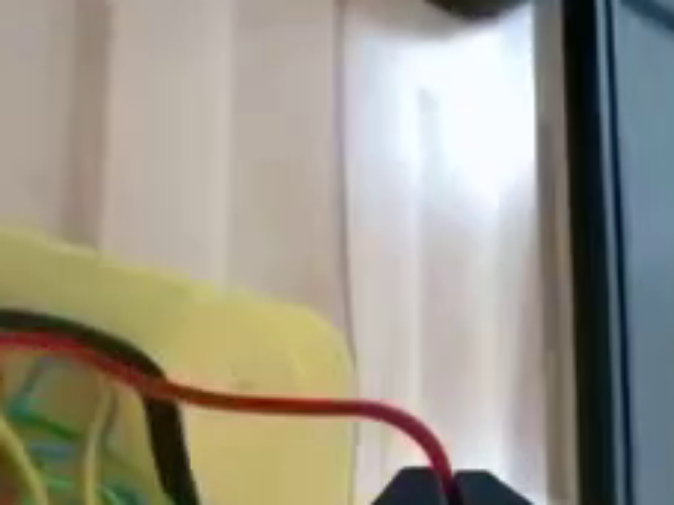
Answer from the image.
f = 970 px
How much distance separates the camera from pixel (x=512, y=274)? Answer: It's 409 mm away.
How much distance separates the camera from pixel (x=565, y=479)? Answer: It's 408 mm away.
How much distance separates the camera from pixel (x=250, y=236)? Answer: It's 325 mm away.
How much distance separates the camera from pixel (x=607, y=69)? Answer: It's 459 mm away.
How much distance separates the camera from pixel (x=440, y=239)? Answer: It's 384 mm away.
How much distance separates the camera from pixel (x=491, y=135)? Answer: It's 418 mm away.
